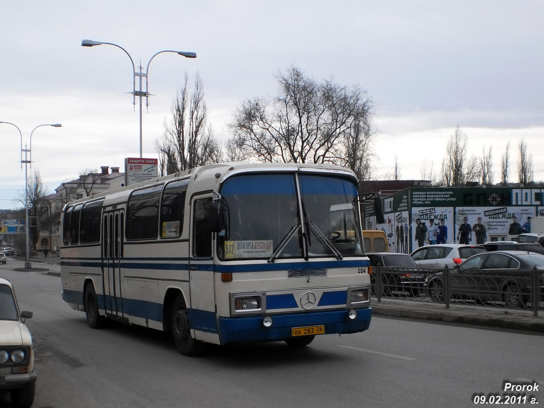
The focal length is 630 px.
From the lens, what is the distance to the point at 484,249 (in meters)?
21.7

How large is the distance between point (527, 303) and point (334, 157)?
1634 inches

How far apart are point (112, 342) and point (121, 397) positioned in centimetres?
496

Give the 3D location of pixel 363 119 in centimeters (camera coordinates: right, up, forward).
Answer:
(796, 732, 5441)

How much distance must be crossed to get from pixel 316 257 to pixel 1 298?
4.20 m

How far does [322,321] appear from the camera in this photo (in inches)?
352

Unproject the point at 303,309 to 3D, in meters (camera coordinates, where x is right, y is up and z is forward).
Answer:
(0.44, -1.49, 8.83)

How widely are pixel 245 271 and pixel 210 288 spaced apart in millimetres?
701

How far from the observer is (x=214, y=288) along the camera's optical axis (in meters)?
8.76

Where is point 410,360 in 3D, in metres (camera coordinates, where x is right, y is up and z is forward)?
(2.02, -2.28, 9.12)

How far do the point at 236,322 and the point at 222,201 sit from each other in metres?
1.66

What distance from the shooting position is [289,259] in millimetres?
8805

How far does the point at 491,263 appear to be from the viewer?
17.0m

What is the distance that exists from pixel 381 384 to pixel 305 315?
1.65 metres

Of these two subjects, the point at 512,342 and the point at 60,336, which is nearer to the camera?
the point at 512,342

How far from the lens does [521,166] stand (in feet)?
242

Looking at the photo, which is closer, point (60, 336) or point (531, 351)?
point (531, 351)

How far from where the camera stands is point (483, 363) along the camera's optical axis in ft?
29.2

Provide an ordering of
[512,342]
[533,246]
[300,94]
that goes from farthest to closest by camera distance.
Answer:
[300,94] > [533,246] > [512,342]

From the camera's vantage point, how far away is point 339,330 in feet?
29.9

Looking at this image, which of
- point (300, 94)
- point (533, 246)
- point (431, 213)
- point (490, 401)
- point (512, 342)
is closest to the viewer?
point (490, 401)

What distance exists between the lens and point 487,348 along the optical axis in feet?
33.6

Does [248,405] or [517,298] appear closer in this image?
[248,405]
